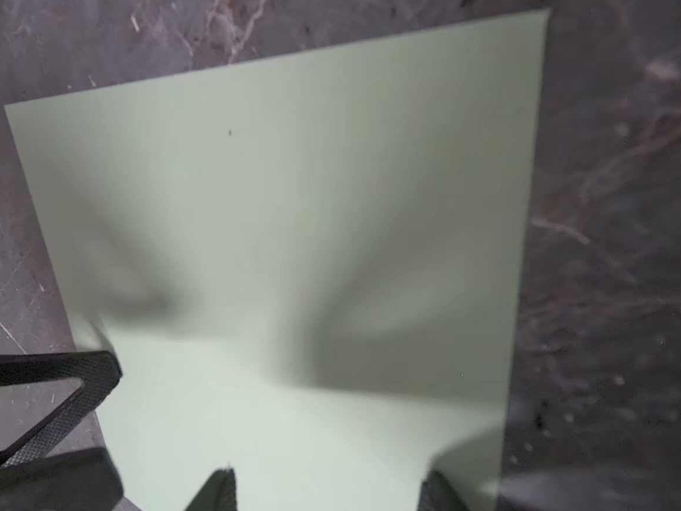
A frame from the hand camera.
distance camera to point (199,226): 4 in
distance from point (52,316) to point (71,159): 4 in
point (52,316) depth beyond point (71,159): 2 in
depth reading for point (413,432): 4 in
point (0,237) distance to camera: 8 in
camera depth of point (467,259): 3 in
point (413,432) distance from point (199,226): 3 in
